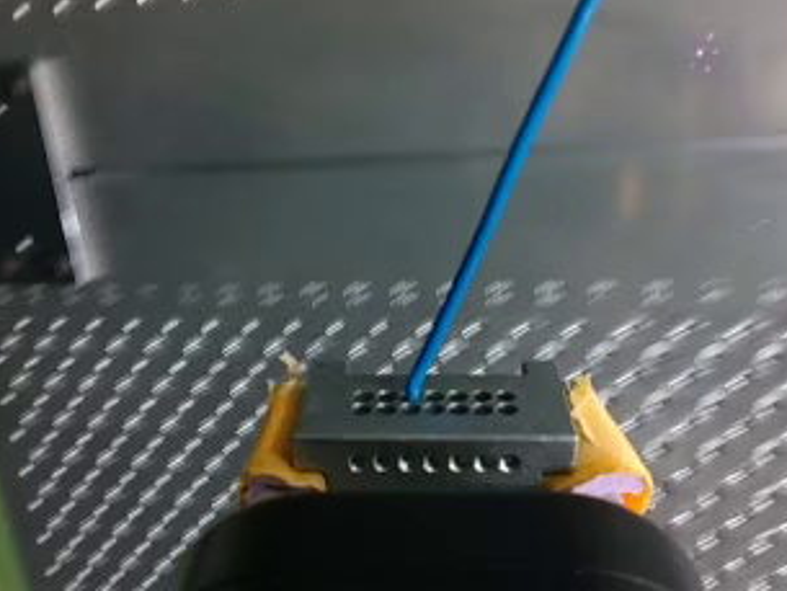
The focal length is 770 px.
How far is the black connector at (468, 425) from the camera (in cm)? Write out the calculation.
Actual size: about 4.1 cm
Endpoints: (295, 424), (571, 427)
Size in pixels = sqrt((571 - 295)^2 + (427 - 424)^2) = 276 px
Depth = focal length * actual size / size in pixels = 770 * 4.1 / 276 = 11.4 cm
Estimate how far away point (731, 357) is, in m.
0.29
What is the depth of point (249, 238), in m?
0.33
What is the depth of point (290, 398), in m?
0.13
